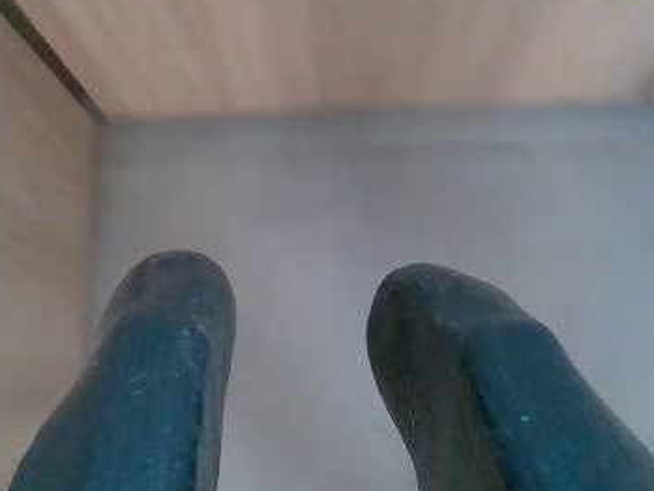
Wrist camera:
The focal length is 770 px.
Q: Can you tell how far point column 12, row 90 is from the camera (millimetres)? No need to be exact.
A: I'd say 518 mm.
Q: Depth to point column 520, row 351, please. Report lengths in millimetres. No need to be exact.
A: About 70 mm from the camera.
Q: Figure out whether point column 68, row 222 or point column 23, row 152 is nearer the camera.
A: Point column 23, row 152 is in front.
Q: Please report the distance between the lens and point column 178, row 90. Report lengths in millimetres. No need to be exact.
A: 621 mm.
Q: How far does the camera sit from point column 312, row 15 (millimetres)? No need to be exact.
A: I'd estimate 496 mm.
Q: Please tell me the depth of point column 177, row 368 as seen from the camera. Report lengths in millimetres. No need to be exact.
A: It's 65 mm away.
Q: how far away is point column 312, row 15 from point column 177, row 368
Report lengths in millimetres. No need to be exact.
A: Straight line: 460 mm.
